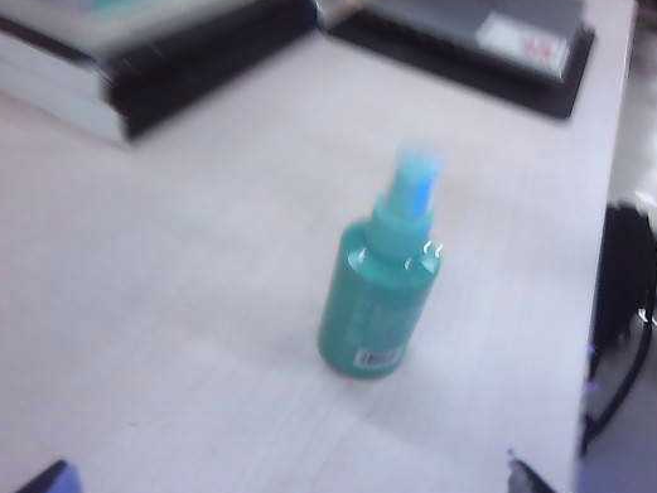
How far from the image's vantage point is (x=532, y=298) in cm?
34.3

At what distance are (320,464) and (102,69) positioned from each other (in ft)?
0.896

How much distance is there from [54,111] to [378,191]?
0.226 meters

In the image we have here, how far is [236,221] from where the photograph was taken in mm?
349

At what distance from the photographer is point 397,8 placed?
60.0 centimetres

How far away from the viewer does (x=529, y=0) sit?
0.694m

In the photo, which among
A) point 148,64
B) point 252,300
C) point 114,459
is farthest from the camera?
point 148,64

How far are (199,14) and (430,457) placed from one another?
0.363 metres

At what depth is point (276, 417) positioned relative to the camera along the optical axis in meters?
0.254

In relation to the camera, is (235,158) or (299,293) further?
(235,158)

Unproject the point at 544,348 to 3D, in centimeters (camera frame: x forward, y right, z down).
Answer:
(31.4, 11.9, 5.7)

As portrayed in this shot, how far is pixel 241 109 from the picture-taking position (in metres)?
0.448

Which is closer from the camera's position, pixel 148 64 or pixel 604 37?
pixel 148 64

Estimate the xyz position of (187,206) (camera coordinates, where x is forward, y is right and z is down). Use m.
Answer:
(0.351, -0.086, -0.025)

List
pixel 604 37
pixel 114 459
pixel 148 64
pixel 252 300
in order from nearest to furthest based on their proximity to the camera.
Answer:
pixel 114 459
pixel 252 300
pixel 148 64
pixel 604 37

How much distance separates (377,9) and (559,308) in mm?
398

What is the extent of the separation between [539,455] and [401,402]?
2.63 inches

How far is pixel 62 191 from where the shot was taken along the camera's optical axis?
0.342 m

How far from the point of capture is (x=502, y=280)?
13.80 inches

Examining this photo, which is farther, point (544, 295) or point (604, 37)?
point (604, 37)

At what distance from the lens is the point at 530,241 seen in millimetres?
385

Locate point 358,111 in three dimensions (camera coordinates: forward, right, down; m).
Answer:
(0.478, 0.025, -0.113)

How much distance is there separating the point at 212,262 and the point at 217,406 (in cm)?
9.2
